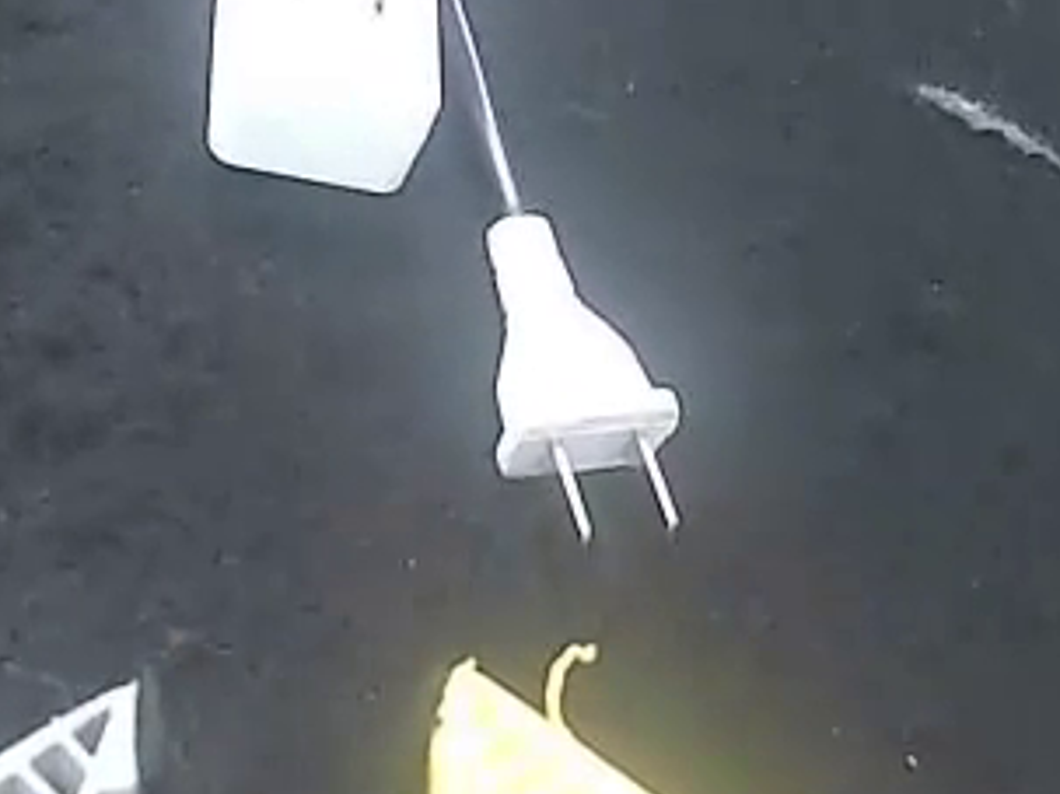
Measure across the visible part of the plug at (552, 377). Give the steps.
Actual size ~ 2.0 cm
Edge pixels: (497, 380), (644, 373)
Size in pixels = sqrt((644 - 497)**2 + (380 - 373)**2) = 147 px
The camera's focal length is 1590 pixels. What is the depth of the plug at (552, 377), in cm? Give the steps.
Distance from the camera = focal length * actual size / size in pixels = 1590 * 2.0 / 147 = 21.6 cm
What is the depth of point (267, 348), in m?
0.223
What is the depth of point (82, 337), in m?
0.216
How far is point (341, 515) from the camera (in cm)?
21.4
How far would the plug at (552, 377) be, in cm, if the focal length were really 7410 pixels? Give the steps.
Distance from the camera = focal length * actual size / size in pixels = 7410 * 2.0 / 147 = 100.8 cm
